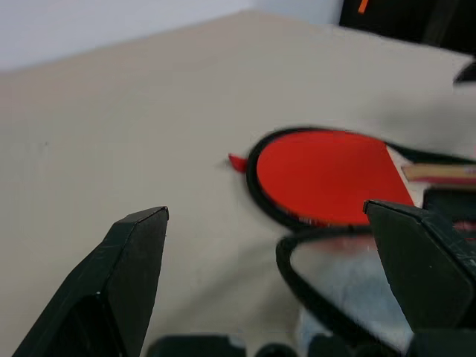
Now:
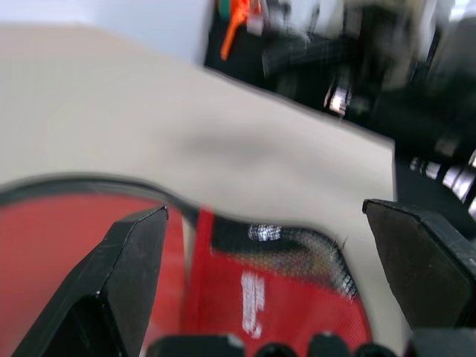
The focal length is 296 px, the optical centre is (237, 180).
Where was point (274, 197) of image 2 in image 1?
[448, 135]
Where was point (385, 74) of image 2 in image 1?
out of view
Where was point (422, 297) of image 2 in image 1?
on the gripper
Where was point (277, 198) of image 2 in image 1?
[451, 135]
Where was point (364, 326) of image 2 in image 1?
out of view
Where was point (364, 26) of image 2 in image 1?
out of view
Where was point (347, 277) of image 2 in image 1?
out of view
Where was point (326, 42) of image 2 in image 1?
out of view
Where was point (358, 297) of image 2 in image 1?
out of view
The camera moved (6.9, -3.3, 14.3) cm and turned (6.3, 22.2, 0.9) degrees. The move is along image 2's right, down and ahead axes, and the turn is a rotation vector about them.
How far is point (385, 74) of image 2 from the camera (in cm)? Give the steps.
Match in image 1: out of view, so can't triangulate
Depth ≈ 21.3 cm
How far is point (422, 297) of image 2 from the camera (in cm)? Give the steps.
Match in image 1: it moves with the camera, so can't triangulate
Depth ≈ 7.3 cm
